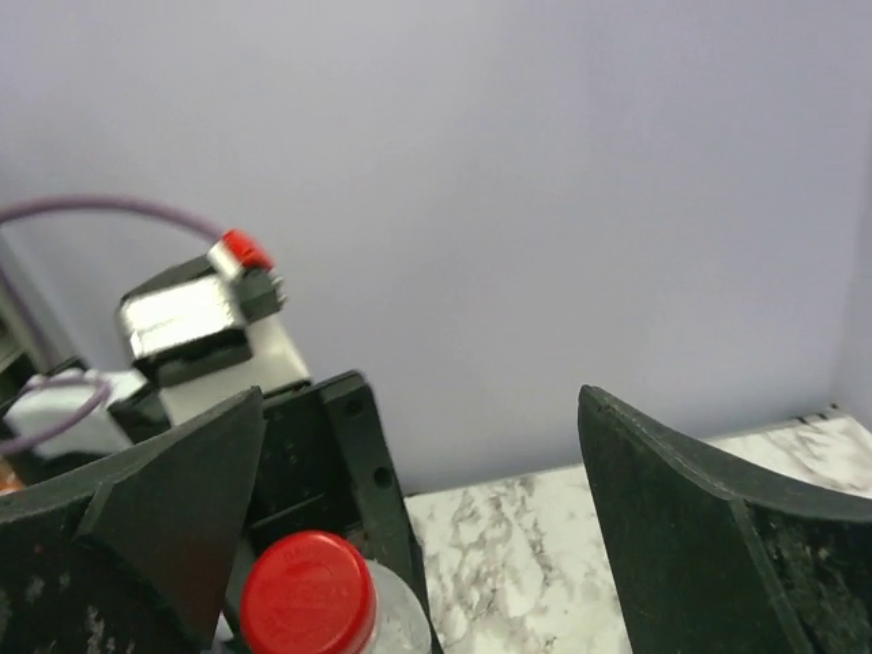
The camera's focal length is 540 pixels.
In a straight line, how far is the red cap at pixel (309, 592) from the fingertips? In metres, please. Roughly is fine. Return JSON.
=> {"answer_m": 0.05}
